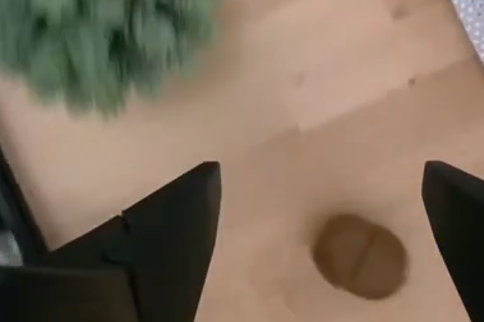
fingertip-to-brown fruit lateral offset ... 4.4 centimeters to the right
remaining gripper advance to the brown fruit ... 15.5 centimeters
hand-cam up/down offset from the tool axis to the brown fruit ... 15.3 centimeters down
